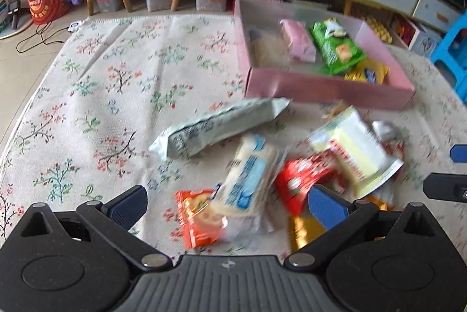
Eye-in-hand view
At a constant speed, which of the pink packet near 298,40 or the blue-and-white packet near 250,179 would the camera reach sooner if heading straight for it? the blue-and-white packet
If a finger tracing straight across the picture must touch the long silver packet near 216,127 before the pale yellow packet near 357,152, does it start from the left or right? left
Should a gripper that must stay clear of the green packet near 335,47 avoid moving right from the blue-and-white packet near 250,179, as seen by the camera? yes
